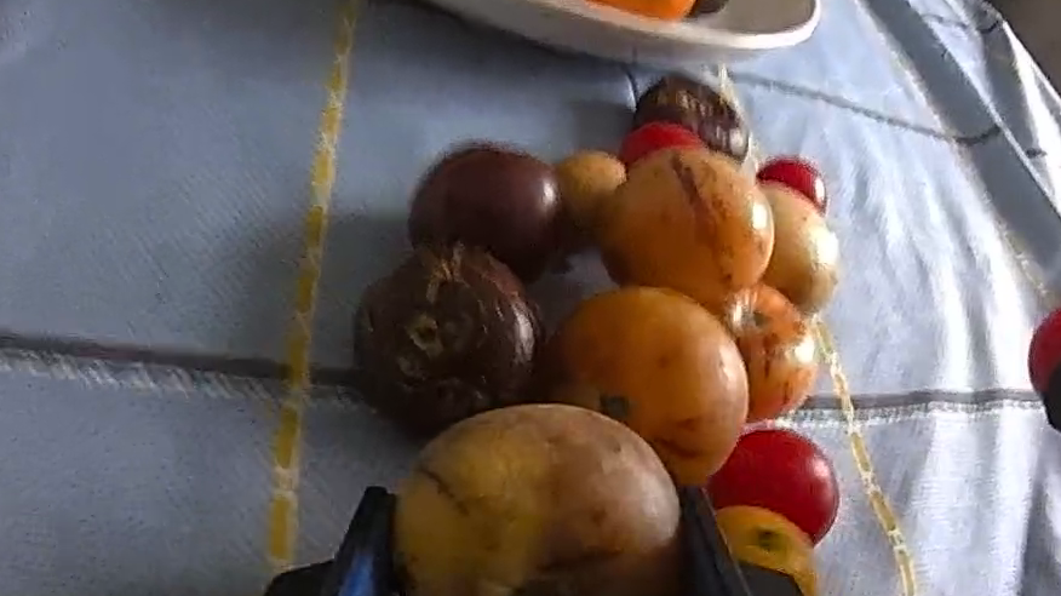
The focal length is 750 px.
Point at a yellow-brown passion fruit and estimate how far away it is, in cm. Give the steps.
Location: (535, 538)
Edges: (395, 539), (677, 539)
Size in pixels = 677 − 395 = 282 px
Actual size ≈ 4.4 cm
Distance = focal length × actual size ÷ size in pixels = 750 × 4.4 ÷ 282 = 11.7 cm
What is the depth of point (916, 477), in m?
0.202
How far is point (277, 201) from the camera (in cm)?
18.9
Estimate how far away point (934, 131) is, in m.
0.354
